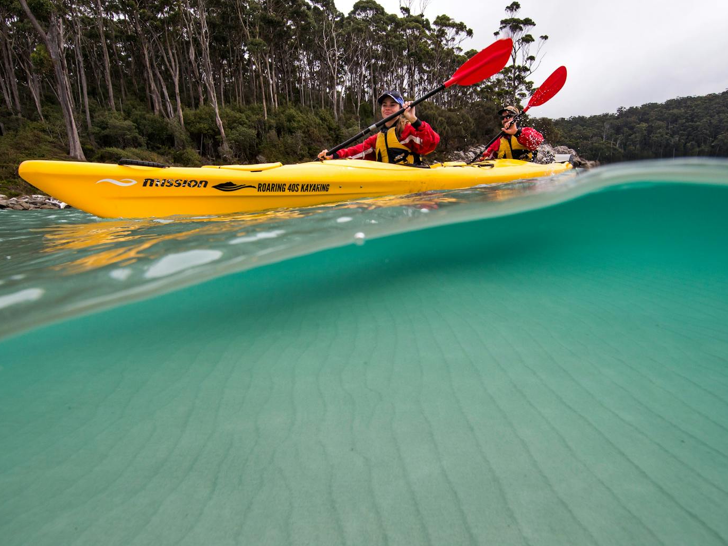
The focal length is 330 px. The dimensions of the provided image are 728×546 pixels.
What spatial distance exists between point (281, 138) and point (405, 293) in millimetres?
23610

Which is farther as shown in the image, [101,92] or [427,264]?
[101,92]

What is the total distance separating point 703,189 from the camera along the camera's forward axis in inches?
140

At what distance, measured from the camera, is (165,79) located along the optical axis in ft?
98.0

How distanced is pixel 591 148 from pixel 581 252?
40.8 metres

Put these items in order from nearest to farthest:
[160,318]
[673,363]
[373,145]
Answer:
1. [673,363]
2. [160,318]
3. [373,145]

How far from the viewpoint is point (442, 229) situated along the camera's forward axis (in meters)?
3.71

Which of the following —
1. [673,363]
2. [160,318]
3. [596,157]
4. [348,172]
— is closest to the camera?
[673,363]

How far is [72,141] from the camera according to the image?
15.1 metres

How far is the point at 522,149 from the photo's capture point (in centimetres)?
879

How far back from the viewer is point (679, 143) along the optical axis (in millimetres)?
16796

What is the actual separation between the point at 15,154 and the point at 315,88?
27.2m

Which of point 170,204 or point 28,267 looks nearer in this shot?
point 28,267

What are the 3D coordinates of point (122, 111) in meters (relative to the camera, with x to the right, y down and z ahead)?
(-18.28, -12.23, 23.78)

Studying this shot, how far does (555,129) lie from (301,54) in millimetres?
30813

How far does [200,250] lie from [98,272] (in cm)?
66

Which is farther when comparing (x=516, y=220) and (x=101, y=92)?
(x=101, y=92)

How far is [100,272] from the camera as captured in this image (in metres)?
2.24

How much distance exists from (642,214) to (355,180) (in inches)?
151

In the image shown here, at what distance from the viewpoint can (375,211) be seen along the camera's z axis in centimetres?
372

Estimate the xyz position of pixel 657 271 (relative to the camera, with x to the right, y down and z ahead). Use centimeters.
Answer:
(349, -2, 394)

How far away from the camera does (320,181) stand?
444 cm

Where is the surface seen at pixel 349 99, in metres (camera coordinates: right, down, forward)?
(-1.70, -20.00, 36.56)
